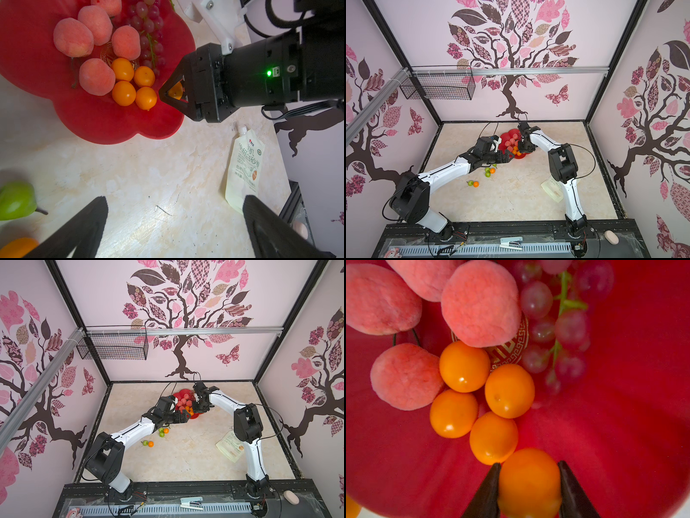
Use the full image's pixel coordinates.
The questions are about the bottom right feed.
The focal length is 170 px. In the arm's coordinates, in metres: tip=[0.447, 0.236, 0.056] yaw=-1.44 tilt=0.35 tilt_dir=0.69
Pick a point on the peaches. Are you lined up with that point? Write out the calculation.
Peaches: at (481, 301)
Where the gripper would land: (528, 471)
Gap right in the image ≈ -0.021 m
Gap up in the image ≈ 0.084 m
Image right, in the arm's axes = (cos(yaw), sin(yaw)) = (cos(-1.44), sin(-1.44)) = (0.130, -0.991)
Image up, in the arm's axes = (-sin(yaw), cos(yaw)) = (0.991, 0.130)
Move = gap right × image right + gap up × image up = -0.021 × (0.130, -0.991) + 0.084 × (0.991, 0.130) = (0.081, 0.032) m
New position = tip + move = (0.447, 0.236) + (0.081, 0.032) = (0.528, 0.268) m
Length of the move = √(0.081² + 0.032²) = 0.087 m
Lined up (within 0.02 m)? 0.087 ≥ 0.02, so no
